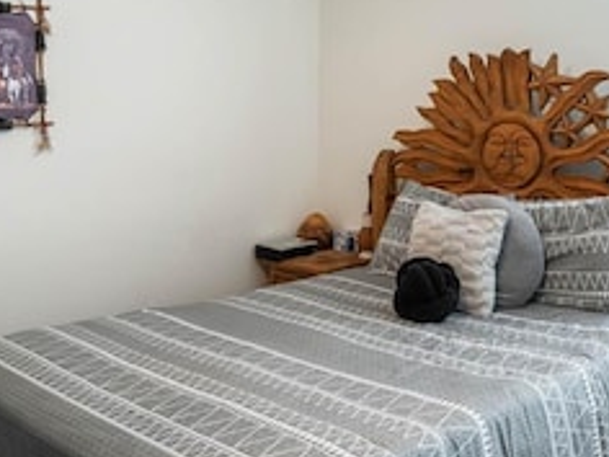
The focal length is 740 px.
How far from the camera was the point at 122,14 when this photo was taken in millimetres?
3469

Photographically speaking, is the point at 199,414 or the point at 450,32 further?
the point at 450,32

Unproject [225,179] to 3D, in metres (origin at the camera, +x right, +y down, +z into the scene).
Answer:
(-0.40, -0.28, 3.98)

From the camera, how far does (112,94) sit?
3.50 metres

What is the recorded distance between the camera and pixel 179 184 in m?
3.80

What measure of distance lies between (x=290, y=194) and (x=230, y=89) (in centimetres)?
73

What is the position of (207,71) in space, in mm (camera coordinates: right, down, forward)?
(-489, -823, 3824)

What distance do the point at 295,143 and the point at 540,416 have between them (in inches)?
102

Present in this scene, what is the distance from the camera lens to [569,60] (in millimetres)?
3153

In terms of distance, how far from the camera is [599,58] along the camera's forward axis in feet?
9.97

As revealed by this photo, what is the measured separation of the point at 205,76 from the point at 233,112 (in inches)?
10.1

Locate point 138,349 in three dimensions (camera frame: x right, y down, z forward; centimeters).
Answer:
(-50, 35, 242)

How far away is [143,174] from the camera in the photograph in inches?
144

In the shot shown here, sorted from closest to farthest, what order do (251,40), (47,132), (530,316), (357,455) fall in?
1. (357,455)
2. (530,316)
3. (47,132)
4. (251,40)

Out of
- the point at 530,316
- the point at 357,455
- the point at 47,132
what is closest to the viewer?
the point at 357,455

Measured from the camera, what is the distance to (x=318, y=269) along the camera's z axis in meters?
3.84

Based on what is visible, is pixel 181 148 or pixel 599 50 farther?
pixel 181 148

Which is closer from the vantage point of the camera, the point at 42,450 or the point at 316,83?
the point at 42,450

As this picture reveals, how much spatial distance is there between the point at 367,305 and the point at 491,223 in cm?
56

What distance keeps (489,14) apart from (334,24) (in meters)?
1.08

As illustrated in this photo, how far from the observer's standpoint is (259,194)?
4.14 meters

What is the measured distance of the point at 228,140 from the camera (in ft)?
13.0

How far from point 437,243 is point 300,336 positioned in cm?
66
